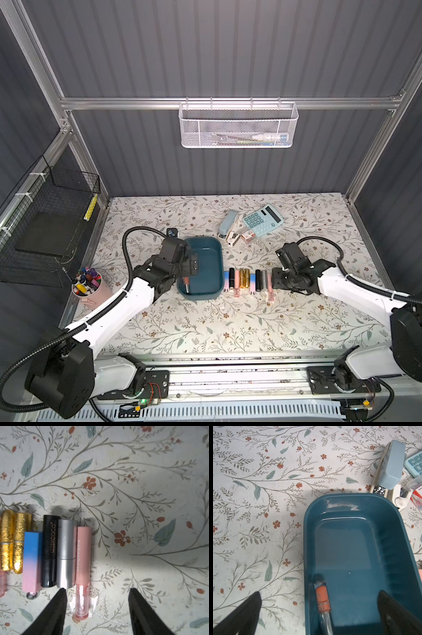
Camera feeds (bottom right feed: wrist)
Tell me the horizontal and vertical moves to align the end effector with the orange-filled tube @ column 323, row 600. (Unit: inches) Right 0 inches; down 4 inches.
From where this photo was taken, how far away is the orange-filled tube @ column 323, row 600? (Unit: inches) 7 inches.
